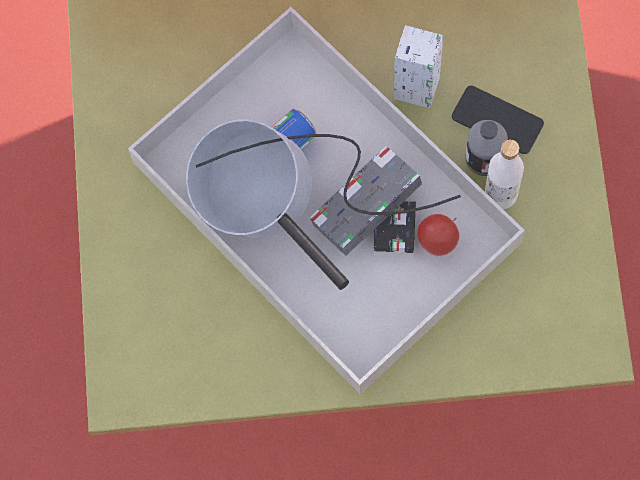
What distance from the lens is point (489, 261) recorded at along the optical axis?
3.03 m

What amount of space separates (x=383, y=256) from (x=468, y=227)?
162 mm

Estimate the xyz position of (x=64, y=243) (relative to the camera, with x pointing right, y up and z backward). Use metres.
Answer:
(-0.569, -0.008, -3.872)

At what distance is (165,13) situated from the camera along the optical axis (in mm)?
3276

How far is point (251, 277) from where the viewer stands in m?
3.06

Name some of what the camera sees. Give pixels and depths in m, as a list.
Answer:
- pot (254,186): 3.101 m

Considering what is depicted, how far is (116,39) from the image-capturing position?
10.706ft

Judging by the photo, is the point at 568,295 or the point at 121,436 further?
the point at 121,436

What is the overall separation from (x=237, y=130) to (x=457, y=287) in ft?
1.57

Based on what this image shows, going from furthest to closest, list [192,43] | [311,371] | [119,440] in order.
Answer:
1. [119,440]
2. [192,43]
3. [311,371]

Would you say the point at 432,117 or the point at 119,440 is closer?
the point at 432,117

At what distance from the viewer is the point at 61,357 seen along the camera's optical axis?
3.79 m

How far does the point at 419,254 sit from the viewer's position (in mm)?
3111

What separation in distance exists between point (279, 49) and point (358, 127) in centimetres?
21.5

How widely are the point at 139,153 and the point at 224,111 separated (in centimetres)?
17.9

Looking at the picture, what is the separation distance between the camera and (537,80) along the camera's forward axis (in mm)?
3210

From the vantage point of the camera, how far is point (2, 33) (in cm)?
403.5

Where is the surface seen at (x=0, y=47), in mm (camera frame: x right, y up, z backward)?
(-739, 445, -4024)
